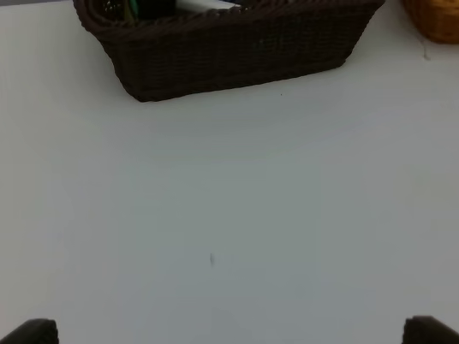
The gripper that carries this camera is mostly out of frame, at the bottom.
Relative to the gripper, how far over to the left or right is the dark brown basket @ (269,40), in centimeters?
=> Looks like 4.9 cm right.
Would the dark brown basket @ (269,40) remain out ahead of the end effector after it moves 60 cm forward? Write 1 for yes and 0 for no.
=> 0
